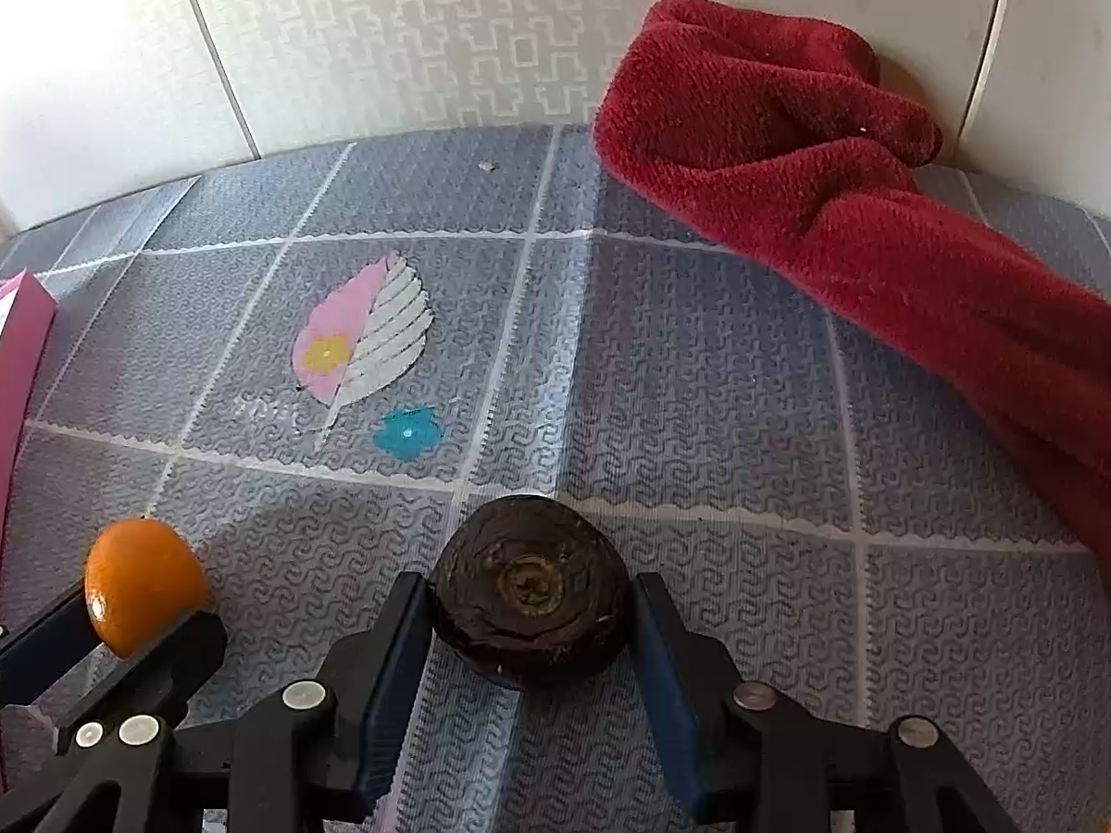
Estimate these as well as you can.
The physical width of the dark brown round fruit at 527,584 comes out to 4.1 centimeters.
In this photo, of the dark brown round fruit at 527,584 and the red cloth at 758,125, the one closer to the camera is the dark brown round fruit.
